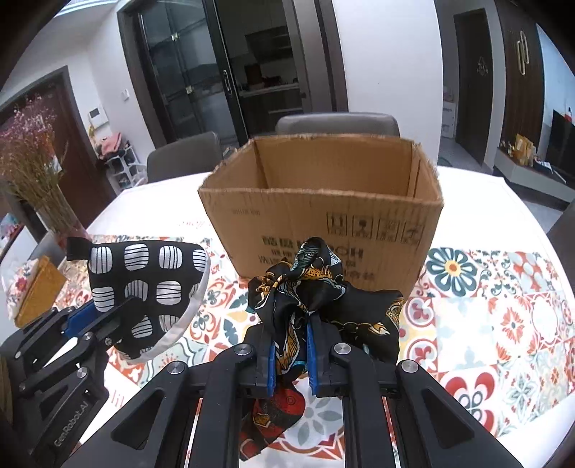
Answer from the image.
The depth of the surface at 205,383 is 0.063m.
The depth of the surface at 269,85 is 2.785m.
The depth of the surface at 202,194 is 0.210m.
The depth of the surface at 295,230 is 0.204m.
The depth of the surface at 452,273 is 0.254m.
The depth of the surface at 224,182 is 0.252m.
